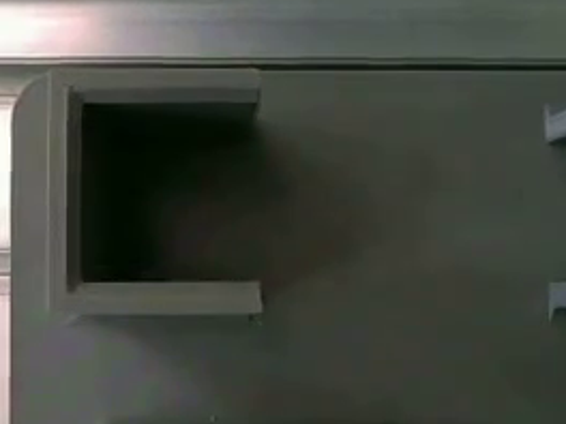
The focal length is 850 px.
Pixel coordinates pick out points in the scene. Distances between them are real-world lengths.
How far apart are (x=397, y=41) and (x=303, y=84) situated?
0.077ft

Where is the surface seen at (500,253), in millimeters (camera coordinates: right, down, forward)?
(43, 9, 175)

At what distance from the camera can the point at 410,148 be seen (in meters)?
0.175

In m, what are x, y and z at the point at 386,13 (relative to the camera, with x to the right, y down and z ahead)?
(0.021, -0.041, 0.183)

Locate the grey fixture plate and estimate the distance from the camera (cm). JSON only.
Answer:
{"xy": [522, 369], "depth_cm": 17.4}

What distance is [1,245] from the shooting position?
172 mm

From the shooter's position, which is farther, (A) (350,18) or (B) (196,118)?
(A) (350,18)

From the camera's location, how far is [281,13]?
0.594ft

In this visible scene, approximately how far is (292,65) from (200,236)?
42 mm

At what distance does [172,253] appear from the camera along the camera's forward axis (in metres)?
0.168

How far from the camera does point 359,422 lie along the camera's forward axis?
169 mm

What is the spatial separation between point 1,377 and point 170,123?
0.066m

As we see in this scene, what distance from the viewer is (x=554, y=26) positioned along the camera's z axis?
0.612 ft

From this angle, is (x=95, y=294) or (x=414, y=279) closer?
(x=95, y=294)

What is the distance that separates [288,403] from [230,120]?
5.8 cm

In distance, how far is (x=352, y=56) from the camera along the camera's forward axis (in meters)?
0.182

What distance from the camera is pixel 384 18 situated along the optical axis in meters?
0.183
